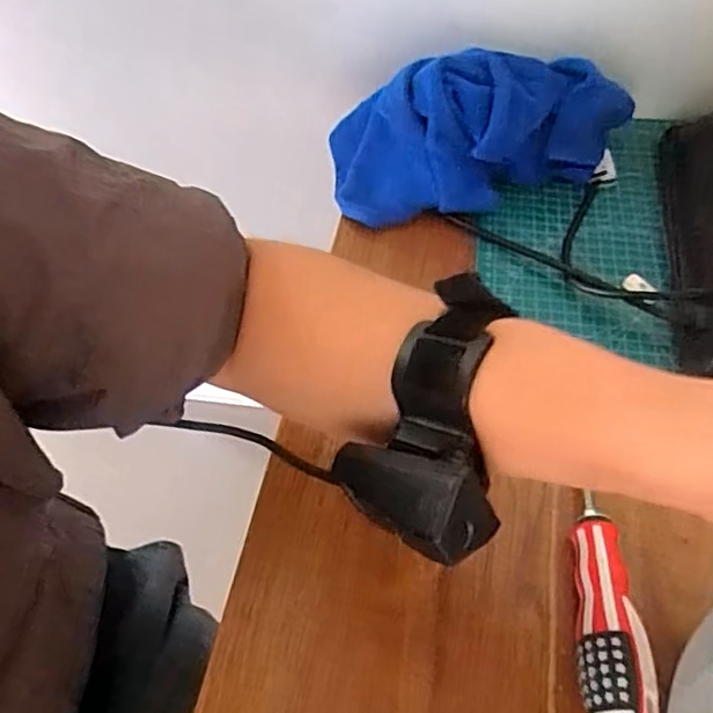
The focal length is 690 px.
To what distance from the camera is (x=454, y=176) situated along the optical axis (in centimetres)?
54.3

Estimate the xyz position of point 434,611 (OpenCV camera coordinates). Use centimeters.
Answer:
(4.2, 13.8, 37.3)

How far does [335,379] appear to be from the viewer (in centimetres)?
30.6

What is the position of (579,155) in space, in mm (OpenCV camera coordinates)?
(181, -163, 559)

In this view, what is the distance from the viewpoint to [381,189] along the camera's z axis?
0.56m

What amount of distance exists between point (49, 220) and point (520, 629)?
30.6 centimetres

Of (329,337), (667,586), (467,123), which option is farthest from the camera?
(467,123)

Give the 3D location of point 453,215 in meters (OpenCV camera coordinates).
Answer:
(0.077, -0.112, 0.549)

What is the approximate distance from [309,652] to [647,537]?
20.2cm

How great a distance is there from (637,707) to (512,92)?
418 mm

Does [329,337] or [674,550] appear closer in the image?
[329,337]

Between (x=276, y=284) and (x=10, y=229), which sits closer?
(x=10, y=229)

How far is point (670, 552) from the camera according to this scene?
0.39 m

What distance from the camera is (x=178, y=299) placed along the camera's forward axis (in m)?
0.30

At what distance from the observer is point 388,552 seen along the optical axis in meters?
0.39

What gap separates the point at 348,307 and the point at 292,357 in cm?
3.8

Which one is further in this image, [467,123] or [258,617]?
[467,123]

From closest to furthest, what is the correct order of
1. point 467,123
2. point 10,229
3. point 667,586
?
point 10,229 < point 667,586 < point 467,123

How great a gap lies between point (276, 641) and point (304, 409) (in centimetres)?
13.0

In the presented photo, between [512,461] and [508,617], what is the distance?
14.8 cm

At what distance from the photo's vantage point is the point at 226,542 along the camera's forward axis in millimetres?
747

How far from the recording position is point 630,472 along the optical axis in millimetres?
226

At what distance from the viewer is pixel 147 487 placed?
742 millimetres
